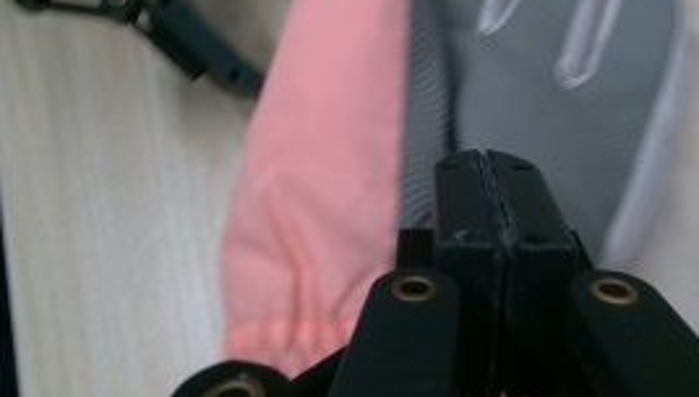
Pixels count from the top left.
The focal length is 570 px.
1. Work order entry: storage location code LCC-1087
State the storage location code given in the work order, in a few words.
LCC-1087
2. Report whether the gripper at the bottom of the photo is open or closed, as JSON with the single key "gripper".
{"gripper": "closed"}
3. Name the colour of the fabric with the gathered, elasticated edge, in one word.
Pink
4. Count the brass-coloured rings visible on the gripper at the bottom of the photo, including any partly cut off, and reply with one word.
Three
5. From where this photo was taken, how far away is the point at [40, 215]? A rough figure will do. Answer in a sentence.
Its depth is about 8 inches.
